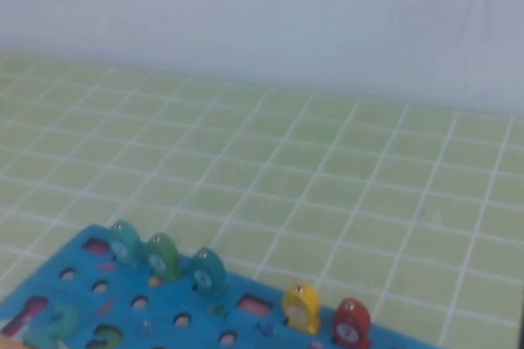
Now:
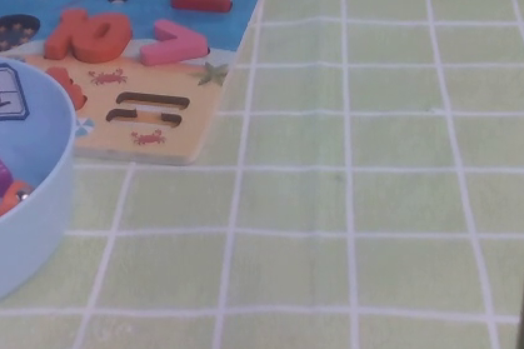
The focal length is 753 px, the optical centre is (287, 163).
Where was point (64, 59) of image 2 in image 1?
out of view
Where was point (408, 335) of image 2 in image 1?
out of view
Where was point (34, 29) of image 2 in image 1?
out of view
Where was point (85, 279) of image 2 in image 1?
out of view
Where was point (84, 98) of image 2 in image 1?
out of view
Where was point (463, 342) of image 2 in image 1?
out of view
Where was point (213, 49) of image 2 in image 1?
out of view
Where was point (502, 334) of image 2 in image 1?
out of view
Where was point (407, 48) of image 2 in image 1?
out of view
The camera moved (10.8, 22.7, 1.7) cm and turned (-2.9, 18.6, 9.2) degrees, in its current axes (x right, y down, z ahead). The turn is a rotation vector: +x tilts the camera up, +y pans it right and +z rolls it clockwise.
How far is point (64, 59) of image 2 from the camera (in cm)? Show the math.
Same point in image 1: out of view, so can't triangulate
Depth by eye: about 39.2 cm
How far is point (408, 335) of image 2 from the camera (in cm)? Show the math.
Same point in image 1: out of view, so can't triangulate
Depth by eye: about 26.3 cm
